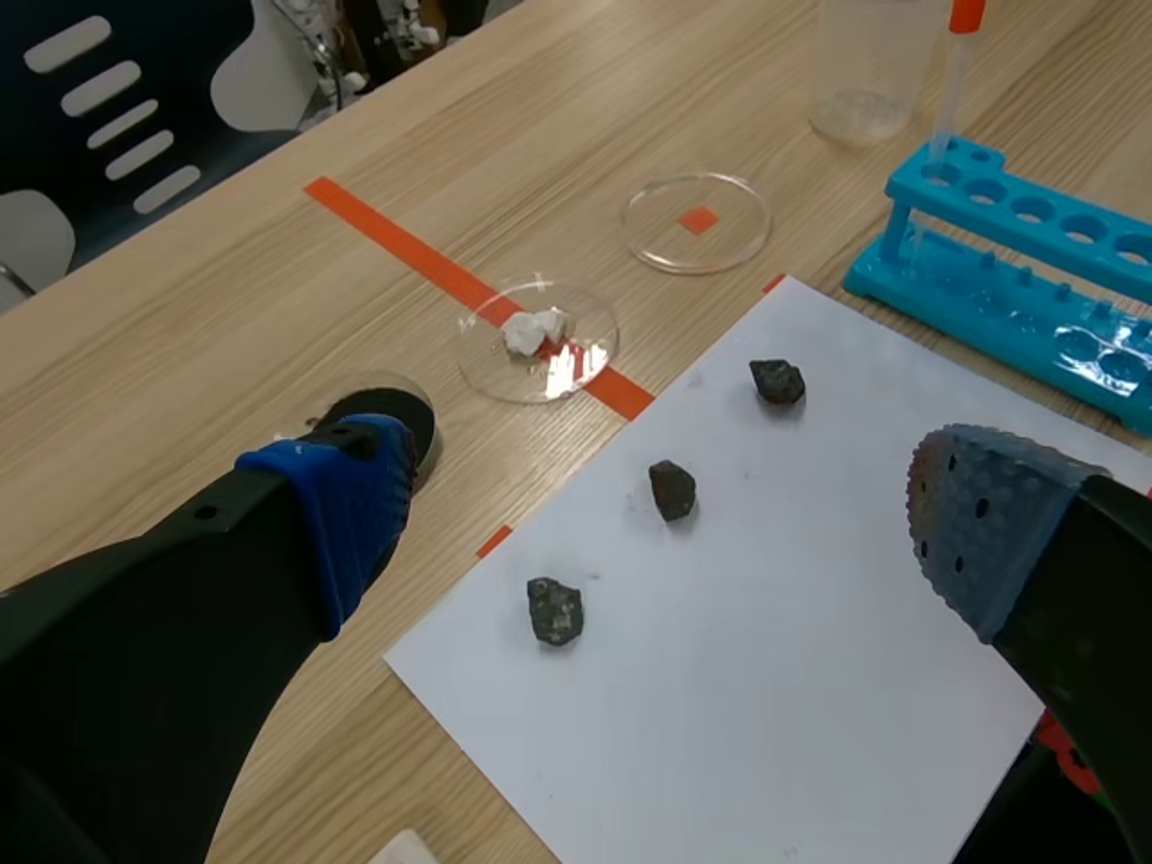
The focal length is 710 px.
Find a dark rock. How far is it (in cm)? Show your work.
Position in the image: (553, 603)
Endpoints: (555, 580), (555, 645)
Size in pixels = 645 - 580 = 65 px
Physical size ~ 2.7 cm
Distance from the camera = focal length * physical size / size in pixels = 710 * 2.7 / 65 = 29.5 cm
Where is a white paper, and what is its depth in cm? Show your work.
Position in the image: (769, 693)
Endpoints: (633, 422), (985, 800)
Size in pixels = sqrt((985 - 633)**2 + (800 - 422)**2) = 517 px
Physical size ~ 21.2 cm
Distance from the camera = focal length * physical size / size in pixels = 710 * 21.2 / 517 = 29.1 cm
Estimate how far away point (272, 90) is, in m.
1.736
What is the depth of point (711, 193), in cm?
45.5
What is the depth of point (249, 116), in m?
1.698
